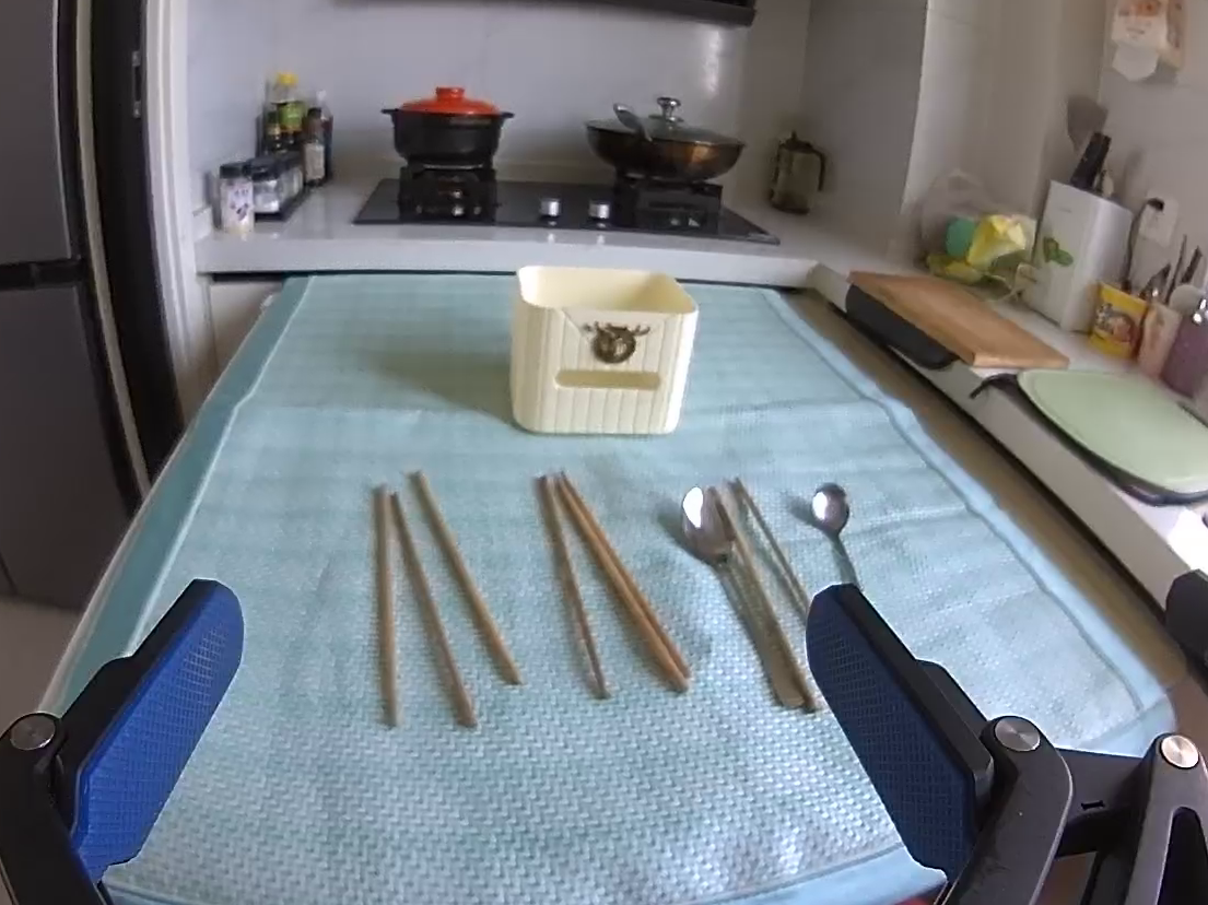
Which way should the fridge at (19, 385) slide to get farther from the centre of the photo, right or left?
Left.
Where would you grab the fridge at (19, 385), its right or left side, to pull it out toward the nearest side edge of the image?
Left.
